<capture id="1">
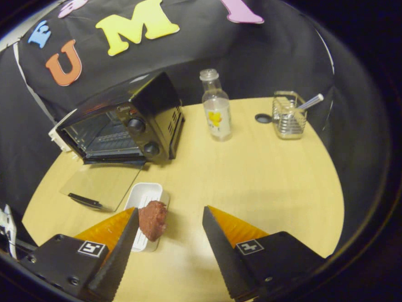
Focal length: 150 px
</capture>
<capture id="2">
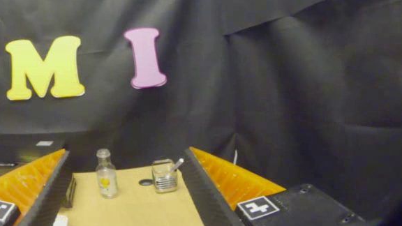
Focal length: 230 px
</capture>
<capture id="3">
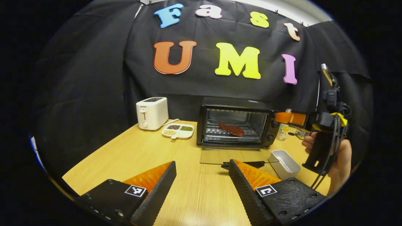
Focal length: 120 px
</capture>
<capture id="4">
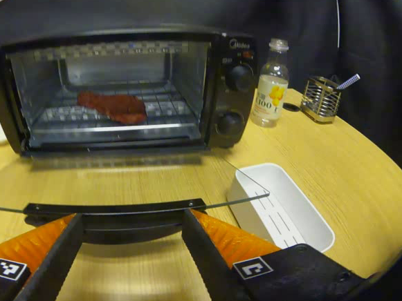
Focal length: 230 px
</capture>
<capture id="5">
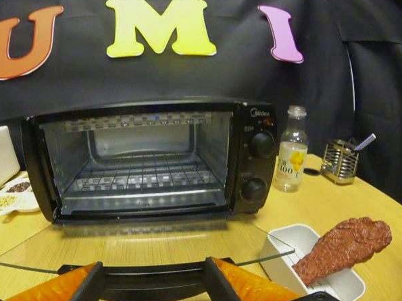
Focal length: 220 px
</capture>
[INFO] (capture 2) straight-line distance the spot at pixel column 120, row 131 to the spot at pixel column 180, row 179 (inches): 15
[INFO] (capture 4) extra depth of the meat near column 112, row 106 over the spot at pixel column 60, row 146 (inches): 2
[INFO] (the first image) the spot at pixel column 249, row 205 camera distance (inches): 10
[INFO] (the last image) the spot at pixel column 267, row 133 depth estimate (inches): 10
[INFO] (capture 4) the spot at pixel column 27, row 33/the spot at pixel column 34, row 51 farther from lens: spot at pixel column 27, row 33
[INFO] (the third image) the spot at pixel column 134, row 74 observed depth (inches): 27
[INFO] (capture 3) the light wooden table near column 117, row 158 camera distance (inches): 12
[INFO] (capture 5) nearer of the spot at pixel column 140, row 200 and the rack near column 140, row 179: spot at pixel column 140, row 200
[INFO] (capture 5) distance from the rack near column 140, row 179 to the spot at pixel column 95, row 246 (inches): 6
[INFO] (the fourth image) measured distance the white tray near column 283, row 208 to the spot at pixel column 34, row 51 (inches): 14
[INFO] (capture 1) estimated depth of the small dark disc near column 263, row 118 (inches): 17
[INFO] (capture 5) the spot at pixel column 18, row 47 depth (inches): 16
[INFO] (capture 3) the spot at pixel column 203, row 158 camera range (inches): 15
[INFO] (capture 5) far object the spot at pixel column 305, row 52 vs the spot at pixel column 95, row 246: spot at pixel column 305, row 52
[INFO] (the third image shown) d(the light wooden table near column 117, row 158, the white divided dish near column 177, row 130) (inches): 13
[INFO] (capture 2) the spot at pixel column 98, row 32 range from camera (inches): 34
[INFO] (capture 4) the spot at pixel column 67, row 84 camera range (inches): 14
